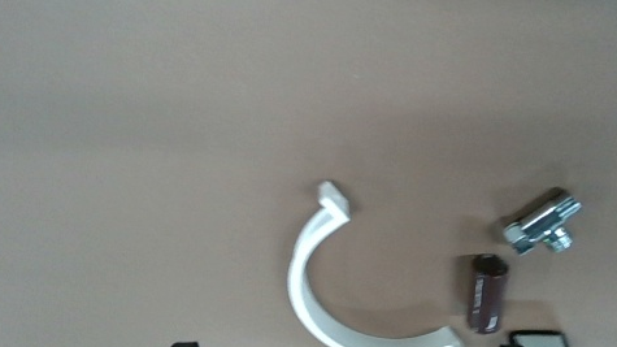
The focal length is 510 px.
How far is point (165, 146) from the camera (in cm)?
37.2
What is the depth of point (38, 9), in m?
0.328
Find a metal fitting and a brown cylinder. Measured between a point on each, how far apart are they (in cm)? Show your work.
Metal fitting: pixel (542, 224), depth: about 38.0 cm
Brown cylinder: pixel (485, 293), depth: about 40.2 cm
Difference in the image plane: about 6.9 cm
Depth difference = 40.2 - 38.0 = 2.2 cm
Total distance = sqrt(difference in the image plane^2 + depth difference^2) = sqrt(6.9^2 + 2.2^2) = 7.2 cm
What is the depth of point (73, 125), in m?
0.365
